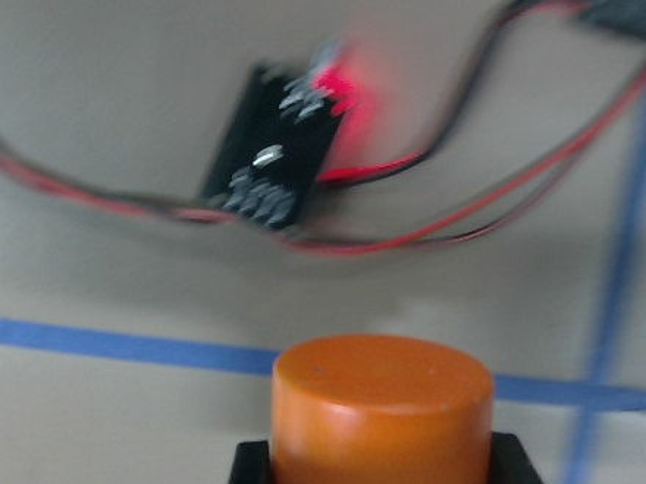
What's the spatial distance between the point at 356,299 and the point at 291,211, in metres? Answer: Best guess: 0.04 m.
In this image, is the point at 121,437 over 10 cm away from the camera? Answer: yes
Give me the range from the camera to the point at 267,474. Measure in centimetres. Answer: 15 cm.
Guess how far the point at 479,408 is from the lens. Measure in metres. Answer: Estimated at 0.13 m.
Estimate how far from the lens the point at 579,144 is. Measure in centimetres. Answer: The depth is 24 cm.
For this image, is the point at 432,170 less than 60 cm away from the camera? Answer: yes
